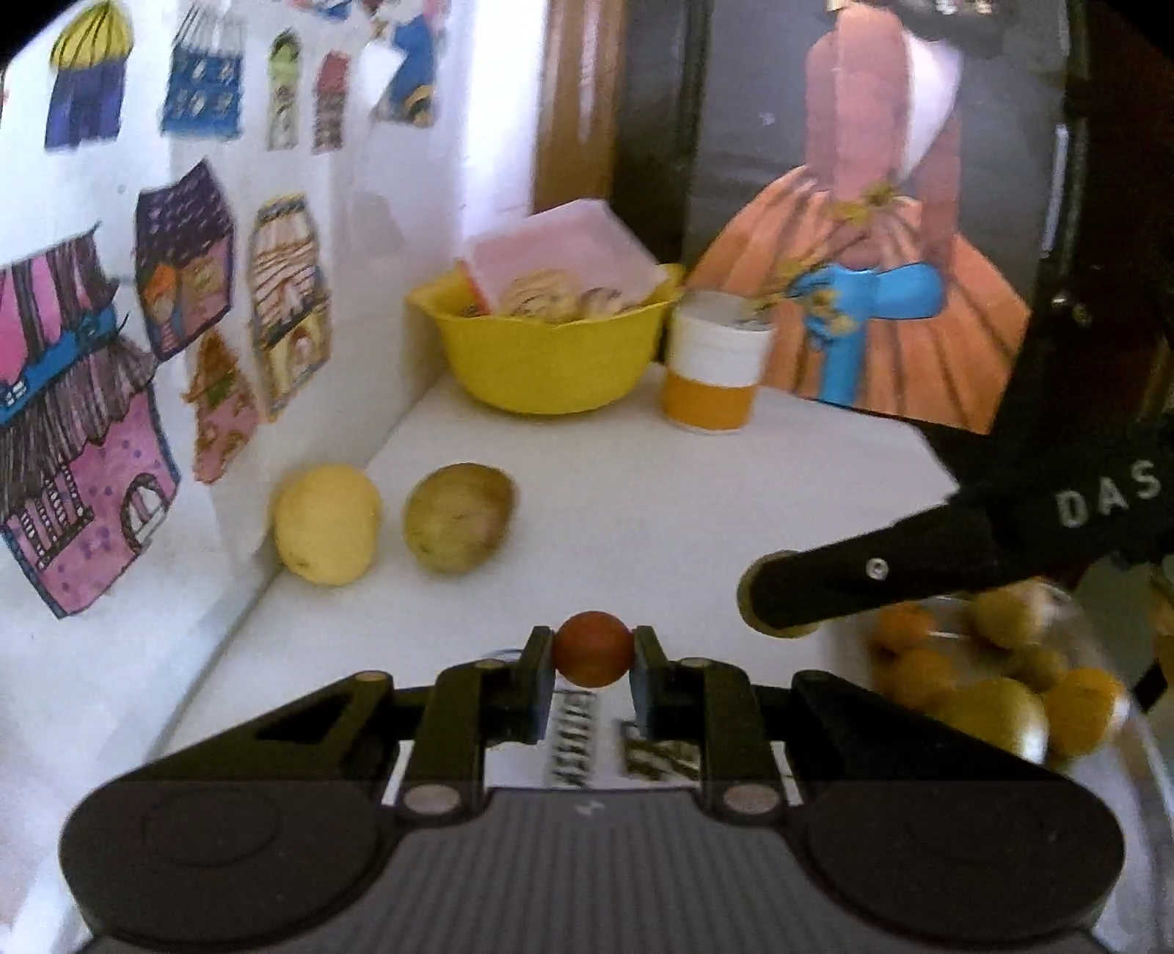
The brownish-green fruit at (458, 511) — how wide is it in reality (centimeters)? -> About 5.1 centimeters.
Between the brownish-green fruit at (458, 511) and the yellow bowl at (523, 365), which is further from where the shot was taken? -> The yellow bowl.
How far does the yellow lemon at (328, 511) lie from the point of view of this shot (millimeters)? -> About 234 millimeters.
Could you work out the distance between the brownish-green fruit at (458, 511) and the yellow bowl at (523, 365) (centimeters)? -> About 15.5 centimeters.
